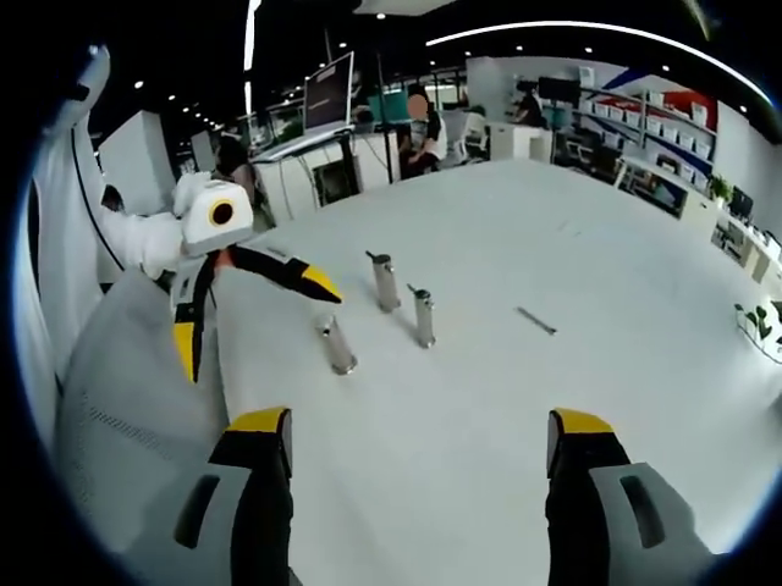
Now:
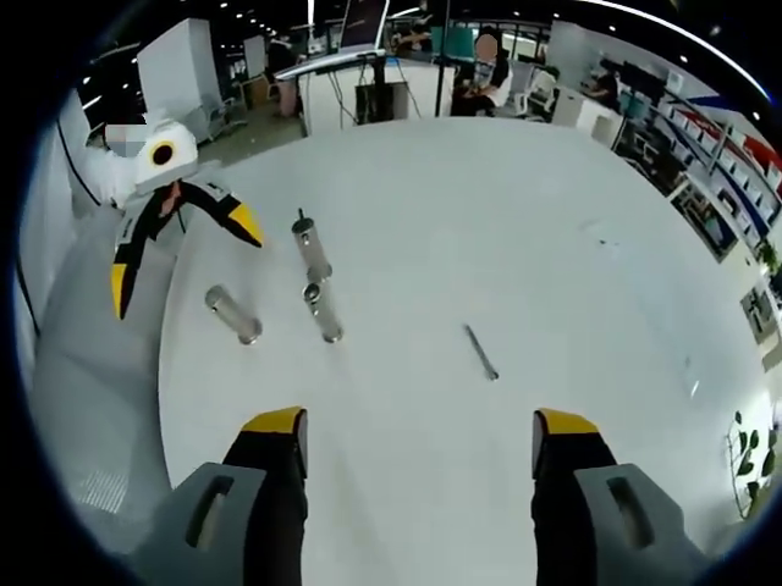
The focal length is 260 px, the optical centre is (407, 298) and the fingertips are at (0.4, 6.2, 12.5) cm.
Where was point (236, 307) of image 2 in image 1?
[340, 333]
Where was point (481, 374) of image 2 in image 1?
[544, 333]
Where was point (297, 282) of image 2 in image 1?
[372, 315]
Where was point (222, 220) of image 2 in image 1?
[290, 282]
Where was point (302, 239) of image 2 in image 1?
[383, 271]
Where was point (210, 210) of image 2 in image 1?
[271, 275]
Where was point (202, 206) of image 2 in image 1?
[259, 272]
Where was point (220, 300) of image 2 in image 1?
[331, 323]
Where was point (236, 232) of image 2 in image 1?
[308, 292]
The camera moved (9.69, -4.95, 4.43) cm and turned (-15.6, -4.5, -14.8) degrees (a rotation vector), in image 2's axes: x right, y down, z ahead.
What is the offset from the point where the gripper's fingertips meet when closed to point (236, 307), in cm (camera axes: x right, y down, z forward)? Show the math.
In image 1: (340, 333)
Lens distortion: too large to triangulate
Depth ≈ 17.4 cm
Right of the camera ≈ -13.6 cm
Down from the camera ≈ 0.7 cm
From the fingertips = (right, down, depth) - fingertips = (-13.6, 0.7, 17.4) - (0.4, 6.2, 12.5) = (-14.0, -5.5, 4.9) cm
Would closing now pinch that exact spot? no
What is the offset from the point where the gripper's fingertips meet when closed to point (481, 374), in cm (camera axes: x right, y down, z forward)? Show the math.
In image 1: (544, 333)
Lens distortion: too large to triangulate
Depth ≈ 19.2 cm
Right of the camera ≈ 5.8 cm
Down from the camera ≈ 5.9 cm
From the fingertips = (right, down, depth) - fingertips = (5.8, 5.9, 19.2) - (0.4, 6.2, 12.5) = (5.4, -0.3, 6.7) cm
Would closing now pinch that exact spot? no
